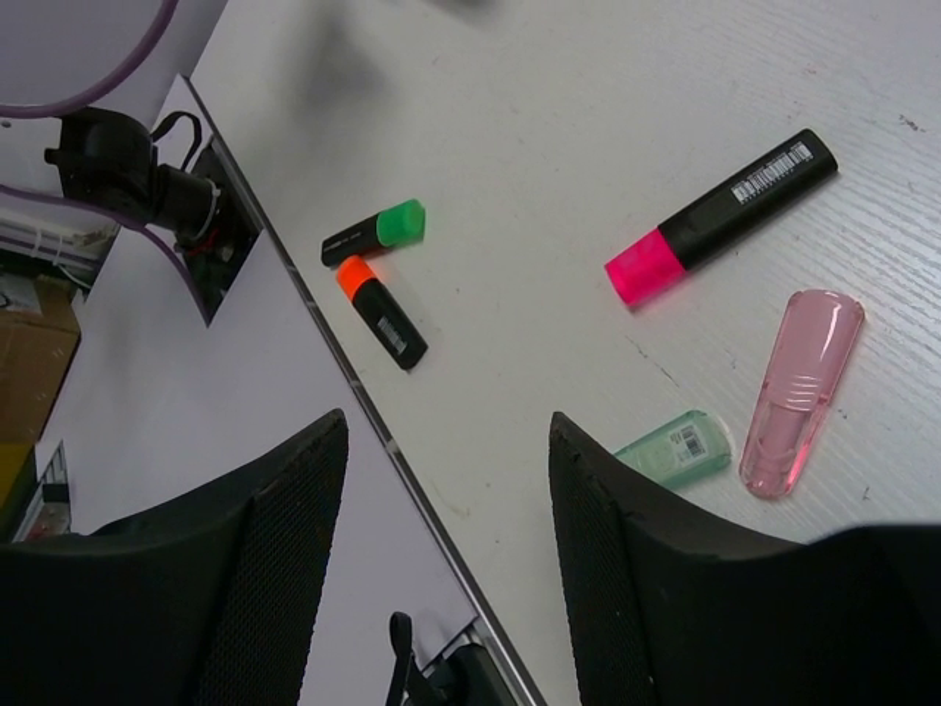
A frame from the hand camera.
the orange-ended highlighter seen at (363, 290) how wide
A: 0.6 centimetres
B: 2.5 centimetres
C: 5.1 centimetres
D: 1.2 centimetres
B: 2.5 centimetres

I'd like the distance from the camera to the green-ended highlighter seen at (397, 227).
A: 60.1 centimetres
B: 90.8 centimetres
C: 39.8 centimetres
C: 39.8 centimetres

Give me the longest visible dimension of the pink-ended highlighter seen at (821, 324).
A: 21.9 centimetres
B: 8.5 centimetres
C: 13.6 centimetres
B: 8.5 centimetres

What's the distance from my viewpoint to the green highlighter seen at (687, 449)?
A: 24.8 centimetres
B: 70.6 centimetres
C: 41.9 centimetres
A: 24.8 centimetres

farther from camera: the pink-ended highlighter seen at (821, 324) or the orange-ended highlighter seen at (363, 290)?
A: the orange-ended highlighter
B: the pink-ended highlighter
A: the orange-ended highlighter

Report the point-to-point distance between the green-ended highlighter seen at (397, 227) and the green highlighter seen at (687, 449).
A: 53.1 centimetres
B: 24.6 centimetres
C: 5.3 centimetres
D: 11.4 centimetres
B: 24.6 centimetres

